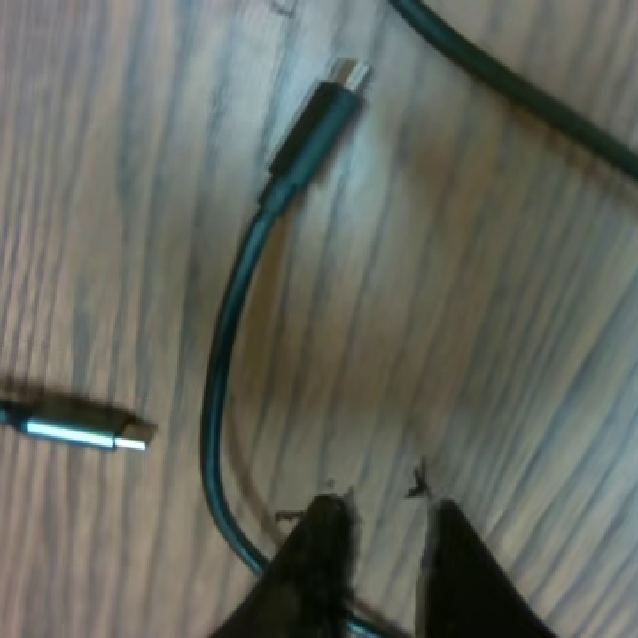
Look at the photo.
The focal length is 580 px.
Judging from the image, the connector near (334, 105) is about 3.1cm long.
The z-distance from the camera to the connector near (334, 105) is 12.3cm.
